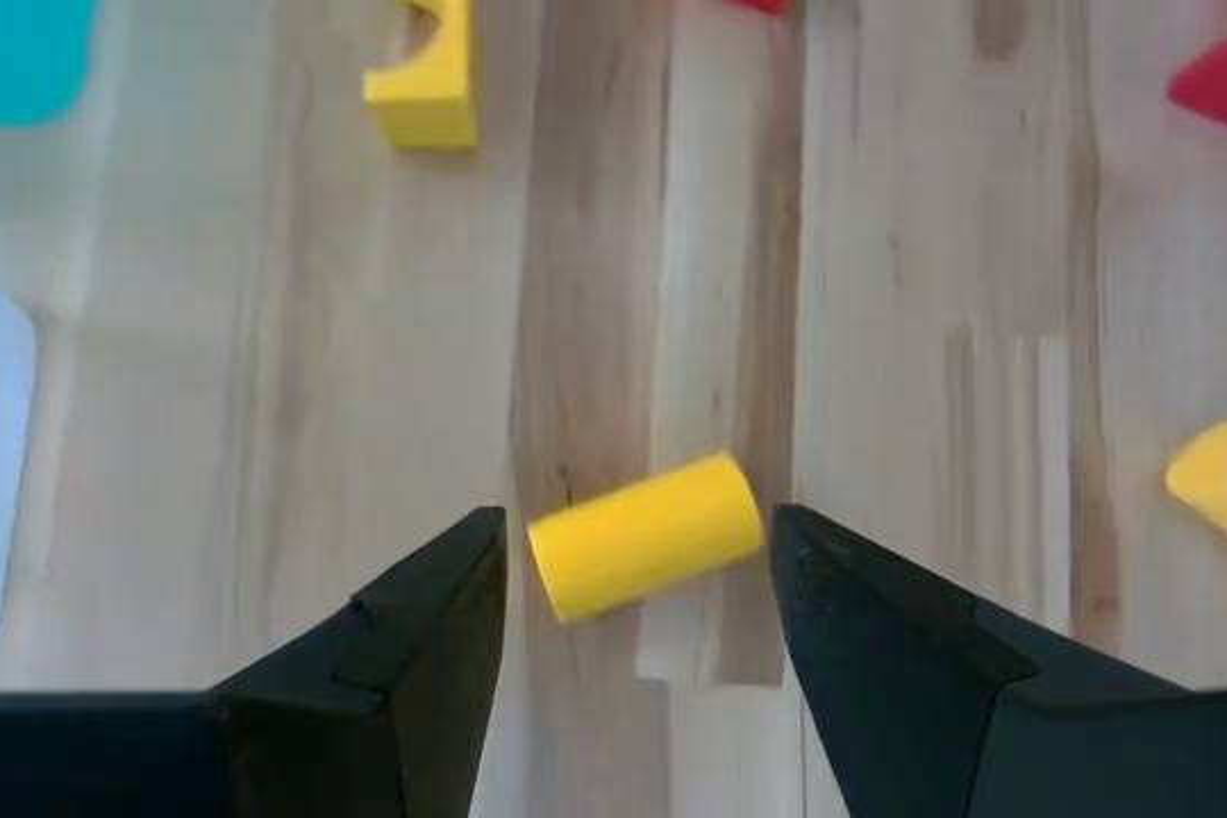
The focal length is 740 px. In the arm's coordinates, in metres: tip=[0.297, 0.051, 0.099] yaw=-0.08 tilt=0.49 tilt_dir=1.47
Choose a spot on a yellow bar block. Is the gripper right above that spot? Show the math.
Yellow bar block: at (650, 535)
Going straight down, the gripper lands at: (618, 533)
Gap right in the picture: about 0.009 m
Gap up in the picture: about 0.000 m
Picture right, in the arm's axes = (cos(yaw), sin(yaw)) = (cos(-0.08), sin(-0.08)) = (0.997, -0.080)
Picture up, in the arm's axes = (-sin(yaw), cos(yaw)) = (0.080, 0.997)
Move = gap right * picture right + gap up * picture up = 0.009 * (0.997, -0.080) + 0.000 * (0.080, 0.997) = (0.009, -0.001) m
Goal = tip + move = (0.297, 0.051) + (0.009, -0.001) = (0.306, 0.050) m
Distance to move = sqrt(0.009^2 + (-0.001)^2) = 0.009 m
Lined up (within 0.02 m)? 0.009 < 0.02, so yes
